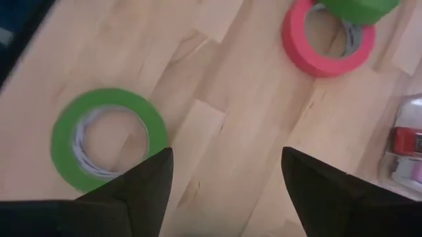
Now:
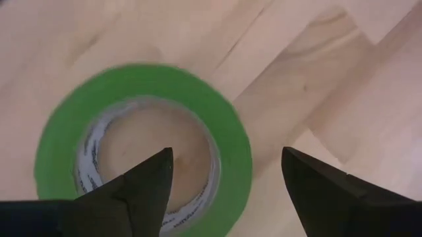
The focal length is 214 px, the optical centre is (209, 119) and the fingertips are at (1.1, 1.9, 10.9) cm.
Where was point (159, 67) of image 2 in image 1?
[104, 89]
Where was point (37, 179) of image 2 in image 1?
[55, 164]
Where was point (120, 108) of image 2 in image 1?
[88, 118]
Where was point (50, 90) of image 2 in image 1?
[46, 119]
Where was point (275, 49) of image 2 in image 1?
[165, 60]
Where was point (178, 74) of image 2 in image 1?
[116, 90]
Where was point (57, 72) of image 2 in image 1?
[47, 108]
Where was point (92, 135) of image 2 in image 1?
[76, 136]
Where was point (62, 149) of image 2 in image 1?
[63, 145]
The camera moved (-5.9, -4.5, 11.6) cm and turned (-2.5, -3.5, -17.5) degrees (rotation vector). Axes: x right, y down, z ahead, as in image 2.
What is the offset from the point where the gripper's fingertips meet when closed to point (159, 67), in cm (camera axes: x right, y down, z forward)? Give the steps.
In image 1: (104, 89)
Lens distortion: small, but the shift is too small to rely on once the turn is undone
Depth by eye ≈ 11.6 cm
Right of the camera = (x - centre x) * depth / focal length = (159 - 209) * 11.6 / 214 = -2.7 cm
Down from the camera = (y - centre y) * depth / focal length = (67 - 119) * 11.6 / 214 = -2.8 cm
From the fingertips = (right, down, depth) - fingertips = (-2.7, -2.8, 11.6) - (1.1, 1.9, 10.9) = (-3.8, -4.7, 0.7) cm
Would closing now pinch that exact spot? no
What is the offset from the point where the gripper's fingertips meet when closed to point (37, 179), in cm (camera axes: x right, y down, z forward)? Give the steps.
In image 1: (55, 164)
Lens distortion: small
Corrected for the turn = (55, 164) rotated by (2.5, 3.5, 17.5) degrees = (70, 109)
Disparity in y = 109 - 179 = -70 px
Pixels from centre = 109 - 119 = -10 px
Depth = (focal length * move down - pixels from centre * move ahead) / disparity = (214 * (-4.5) - (-10) * 11.6) / (-70) = (-963 - (-116)) / (-70) = -847 / (-70) = 12.1 cm
Right of the camera ≈ -9.9 cm
Down from the camera ≈ 3.4 cm
From the fingertips = (right, down, depth) - fingertips = (-9.9, 3.4, 12.1) - (1.1, 1.9, 10.9) = (-11.0, 1.5, 1.2) cm
Would closing now pinch that exact spot? no
